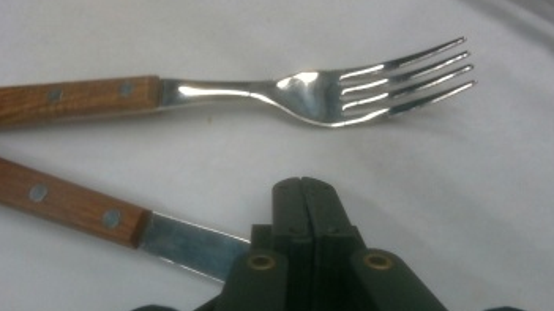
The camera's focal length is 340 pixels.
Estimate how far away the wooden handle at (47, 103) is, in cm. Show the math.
True size ≈ 1.4 cm
Endpoints: (46, 83), (48, 120)
Size in the image = √((48 − 46)² + (120 − 83)²) = 37 px
Distance from the camera = focal length × true size ÷ size in the image = 340 × 1.4 ÷ 37 = 12.9 cm
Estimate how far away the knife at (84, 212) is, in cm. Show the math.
True size ≈ 1.3 cm
Endpoints: (79, 230), (92, 191)
Size in the image = √((92 − 79)² + (230 − 191)²) = 41 px
Distance from the camera = focal length × true size ÷ size in the image = 340 × 1.3 ÷ 41 = 10.8 cm
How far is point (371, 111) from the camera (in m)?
0.125
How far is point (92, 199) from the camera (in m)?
0.111
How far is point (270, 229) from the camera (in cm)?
8.4
